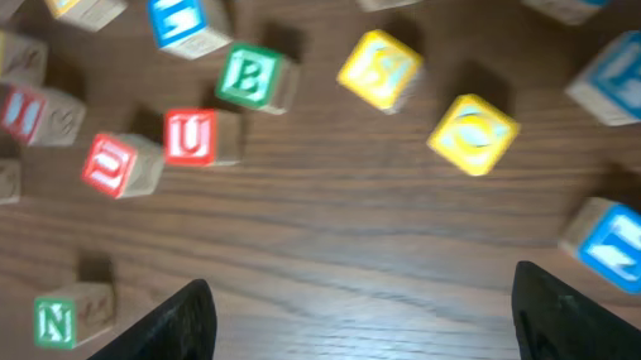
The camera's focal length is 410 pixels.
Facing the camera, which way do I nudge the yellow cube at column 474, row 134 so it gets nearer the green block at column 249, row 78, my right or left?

Right.

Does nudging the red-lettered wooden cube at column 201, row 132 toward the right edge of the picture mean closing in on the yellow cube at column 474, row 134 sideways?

Yes.

